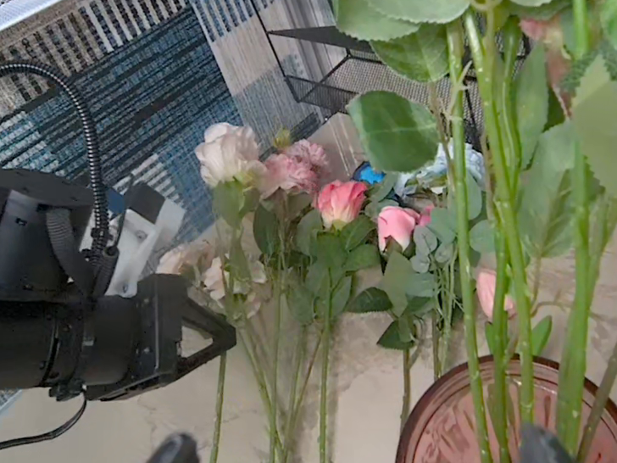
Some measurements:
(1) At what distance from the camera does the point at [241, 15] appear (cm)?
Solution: 84.6
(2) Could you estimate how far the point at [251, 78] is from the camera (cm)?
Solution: 89.1
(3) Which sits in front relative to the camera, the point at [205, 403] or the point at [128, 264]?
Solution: point at [128, 264]
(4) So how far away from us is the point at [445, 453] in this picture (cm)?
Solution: 27.4
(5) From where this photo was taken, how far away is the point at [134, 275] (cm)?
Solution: 44.0
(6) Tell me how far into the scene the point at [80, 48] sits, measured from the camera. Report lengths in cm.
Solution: 71.8
